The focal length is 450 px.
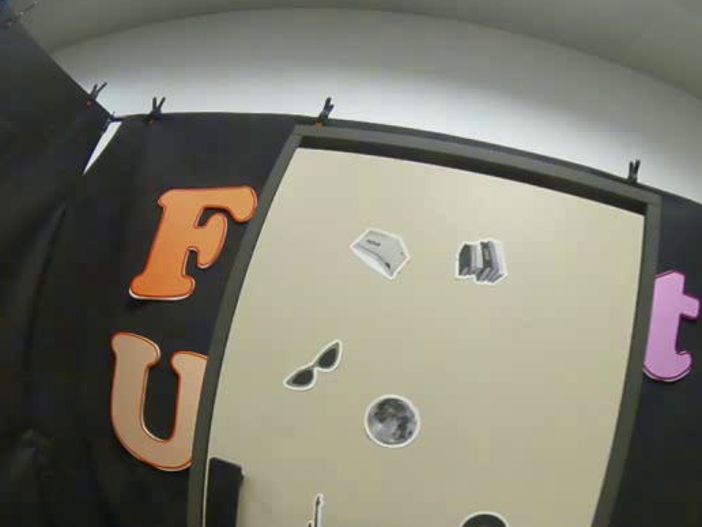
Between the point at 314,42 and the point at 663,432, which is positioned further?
the point at 314,42

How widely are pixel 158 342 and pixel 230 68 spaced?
1.107 meters

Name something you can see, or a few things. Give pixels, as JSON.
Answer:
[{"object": "black vertical bar handle", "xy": [223, 523]}]

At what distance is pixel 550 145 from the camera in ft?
3.873

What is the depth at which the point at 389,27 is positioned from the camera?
142.8 centimetres

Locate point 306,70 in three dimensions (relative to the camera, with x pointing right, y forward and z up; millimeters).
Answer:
(-200, 1404, 772)

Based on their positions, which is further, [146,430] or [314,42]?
[314,42]

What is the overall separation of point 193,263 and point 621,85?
1.531 metres

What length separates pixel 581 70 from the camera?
4.232 ft

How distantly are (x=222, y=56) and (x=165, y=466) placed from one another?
1556 millimetres

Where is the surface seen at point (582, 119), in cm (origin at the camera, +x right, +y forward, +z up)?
(69.6, 120.8, 57.2)

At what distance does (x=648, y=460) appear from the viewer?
29.79 inches

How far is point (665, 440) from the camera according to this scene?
0.763 m

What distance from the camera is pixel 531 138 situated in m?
1.195

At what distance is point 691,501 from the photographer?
685 mm

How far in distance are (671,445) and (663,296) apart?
0.440 m

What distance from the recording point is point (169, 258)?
3.608 feet

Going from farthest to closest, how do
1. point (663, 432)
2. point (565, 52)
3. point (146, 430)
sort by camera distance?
point (565, 52) > point (146, 430) > point (663, 432)
